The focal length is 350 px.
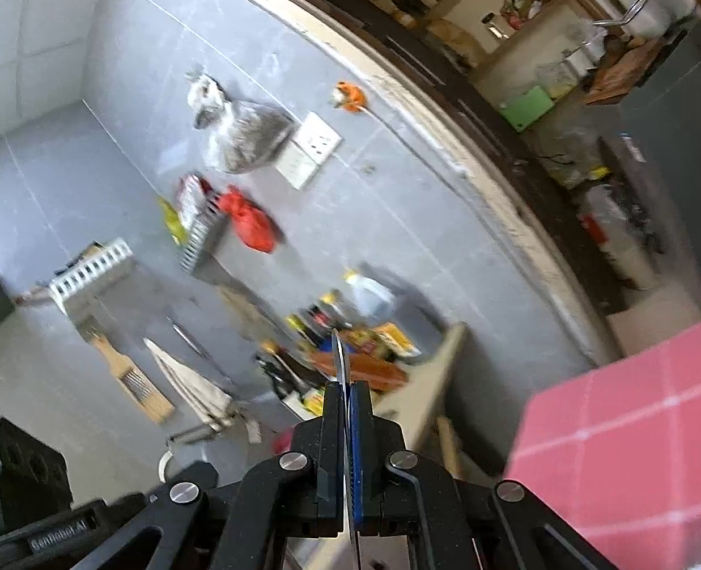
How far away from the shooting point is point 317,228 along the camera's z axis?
80.6 cm

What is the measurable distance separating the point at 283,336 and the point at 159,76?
34.73 inches

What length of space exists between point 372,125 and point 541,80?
1.37m

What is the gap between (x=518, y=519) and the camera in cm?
5.4

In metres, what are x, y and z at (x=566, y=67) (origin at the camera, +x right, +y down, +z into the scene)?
(1.031, -1.042, 1.174)

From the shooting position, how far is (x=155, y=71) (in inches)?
29.66

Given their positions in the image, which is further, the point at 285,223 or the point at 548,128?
the point at 548,128

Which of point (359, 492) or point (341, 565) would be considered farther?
point (341, 565)

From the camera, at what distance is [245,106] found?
646 mm

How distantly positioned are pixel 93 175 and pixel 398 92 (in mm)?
1034

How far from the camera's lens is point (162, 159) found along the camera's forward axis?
0.94 meters

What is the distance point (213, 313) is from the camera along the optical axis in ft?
3.22

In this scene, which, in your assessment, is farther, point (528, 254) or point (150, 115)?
point (150, 115)

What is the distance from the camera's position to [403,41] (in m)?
1.16

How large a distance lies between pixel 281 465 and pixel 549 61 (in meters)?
1.98

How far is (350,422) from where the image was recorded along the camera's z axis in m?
0.10

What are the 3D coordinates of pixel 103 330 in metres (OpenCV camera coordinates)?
(-0.659, 0.115, 0.759)
